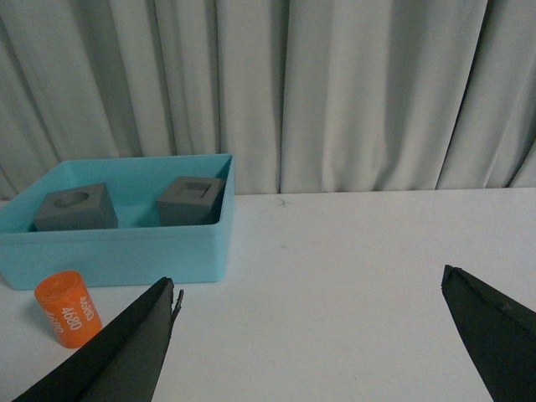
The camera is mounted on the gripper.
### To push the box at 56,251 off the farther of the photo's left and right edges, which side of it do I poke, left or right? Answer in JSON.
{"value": "left"}

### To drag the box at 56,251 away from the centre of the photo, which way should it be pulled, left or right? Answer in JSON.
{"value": "left"}

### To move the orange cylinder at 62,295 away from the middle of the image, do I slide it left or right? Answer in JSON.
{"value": "left"}

